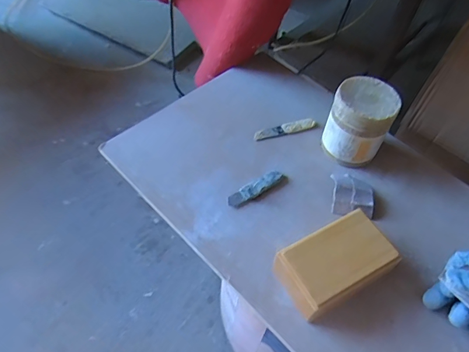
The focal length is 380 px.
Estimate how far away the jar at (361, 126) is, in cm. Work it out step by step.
Opposite edges: (378, 79), (337, 161)
Actual span parallel to the image plane ≈ 13.3 cm
Span in the image = √((378 − 337)² + (161 − 79)²) = 92 px
Distance = focal length × actual span ÷ span in the image = 380 × 13.3 ÷ 92 = 54.9 cm
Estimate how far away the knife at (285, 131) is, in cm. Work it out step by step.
Opposite edges: (253, 136), (316, 122)
Actual span parallel to the image plane ≈ 10.2 cm
Span in the image = √((316 − 253)² + (136 − 122)²) = 65 px
Distance = focal length × actual span ÷ span in the image = 380 × 10.2 ÷ 65 = 59.6 cm
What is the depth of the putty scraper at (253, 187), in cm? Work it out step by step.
Opposite edges: (228, 203), (283, 173)
Actual span parallel to the image plane ≈ 8.8 cm
Span in the image = √((283 − 228)² + (203 − 173)²) = 63 px
Distance = focal length × actual span ÷ span in the image = 380 × 8.8 ÷ 63 = 53.1 cm
